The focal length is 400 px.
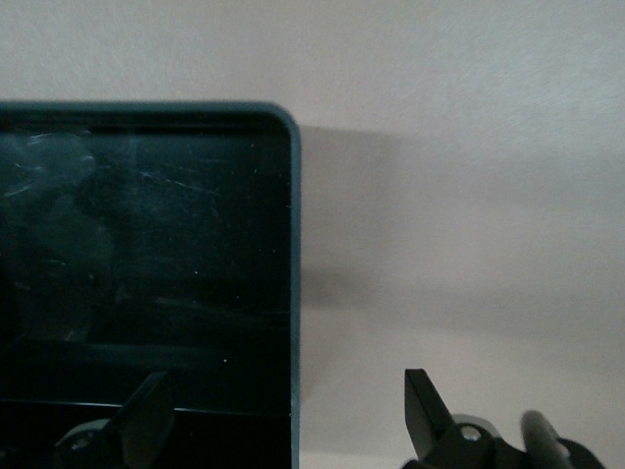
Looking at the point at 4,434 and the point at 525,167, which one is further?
the point at 4,434

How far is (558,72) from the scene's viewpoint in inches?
8.90

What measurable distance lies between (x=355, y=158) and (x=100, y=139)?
16.4cm

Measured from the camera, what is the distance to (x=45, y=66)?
24.2 centimetres

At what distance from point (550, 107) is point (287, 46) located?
161mm

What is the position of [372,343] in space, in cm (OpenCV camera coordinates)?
(4.3, 7.9, 28.7)

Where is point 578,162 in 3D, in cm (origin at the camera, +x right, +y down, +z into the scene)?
(16.4, -4.5, 24.0)

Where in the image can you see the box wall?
(292, 293)

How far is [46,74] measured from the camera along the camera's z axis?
0.798ft

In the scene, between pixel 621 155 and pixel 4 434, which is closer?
pixel 621 155

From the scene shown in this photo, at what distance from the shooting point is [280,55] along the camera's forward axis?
9.21 inches

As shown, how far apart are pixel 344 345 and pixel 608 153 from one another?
21.1cm

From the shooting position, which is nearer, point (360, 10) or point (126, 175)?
point (360, 10)

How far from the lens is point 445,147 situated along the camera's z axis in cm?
24.3

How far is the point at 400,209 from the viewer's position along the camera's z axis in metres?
0.256

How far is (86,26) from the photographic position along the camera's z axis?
0.767 feet

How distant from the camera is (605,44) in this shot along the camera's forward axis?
0.723 feet
